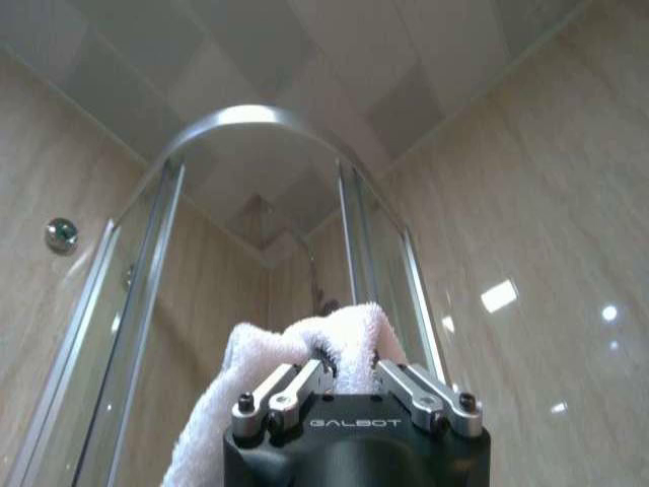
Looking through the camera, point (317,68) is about 1.34 m away.
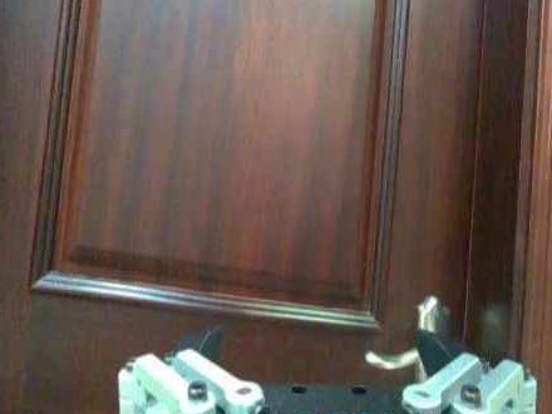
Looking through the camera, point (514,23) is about 0.48 m away.
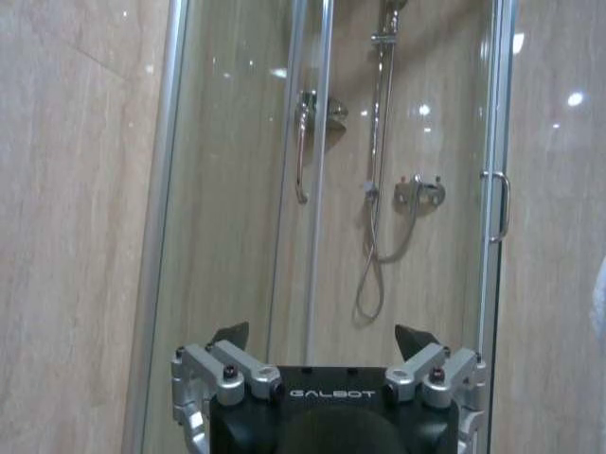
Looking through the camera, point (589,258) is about 1.05 m away.
